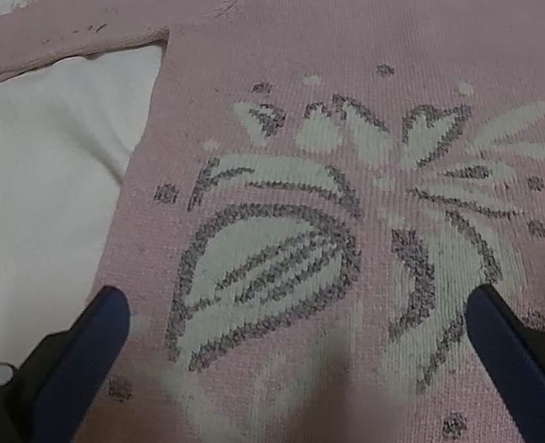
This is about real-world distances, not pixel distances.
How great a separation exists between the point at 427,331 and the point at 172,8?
0.30 meters

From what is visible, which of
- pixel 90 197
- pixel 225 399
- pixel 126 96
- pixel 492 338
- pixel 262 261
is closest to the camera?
pixel 492 338

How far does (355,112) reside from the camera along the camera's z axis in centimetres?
23.9

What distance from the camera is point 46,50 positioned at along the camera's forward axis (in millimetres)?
292

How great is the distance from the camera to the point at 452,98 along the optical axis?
23.9 centimetres

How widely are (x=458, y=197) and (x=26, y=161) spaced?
27.0 centimetres

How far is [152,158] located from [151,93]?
2.35 inches

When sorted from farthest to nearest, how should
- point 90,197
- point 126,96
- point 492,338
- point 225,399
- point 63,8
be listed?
point 63,8 > point 126,96 > point 90,197 > point 225,399 > point 492,338

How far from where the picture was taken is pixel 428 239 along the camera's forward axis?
7.50 inches

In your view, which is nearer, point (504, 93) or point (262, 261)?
point (262, 261)

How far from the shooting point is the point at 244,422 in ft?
0.52

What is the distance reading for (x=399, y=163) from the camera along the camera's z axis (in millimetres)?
218

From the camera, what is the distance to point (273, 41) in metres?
0.28

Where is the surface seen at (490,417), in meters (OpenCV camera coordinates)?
(0.092, 0.089, 0.147)

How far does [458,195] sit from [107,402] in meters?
0.20

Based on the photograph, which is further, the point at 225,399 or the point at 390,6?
the point at 390,6

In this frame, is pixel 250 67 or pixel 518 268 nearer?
pixel 518 268

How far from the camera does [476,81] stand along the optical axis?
0.24 meters

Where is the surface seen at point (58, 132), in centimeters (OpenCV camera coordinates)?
(-14.7, -5.7, 24.9)

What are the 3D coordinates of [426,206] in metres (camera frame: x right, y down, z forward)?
(0.079, -0.007, 0.200)

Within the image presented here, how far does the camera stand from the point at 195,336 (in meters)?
0.18

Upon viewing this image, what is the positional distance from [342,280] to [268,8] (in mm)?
230

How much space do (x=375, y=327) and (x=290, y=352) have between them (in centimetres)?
3.9
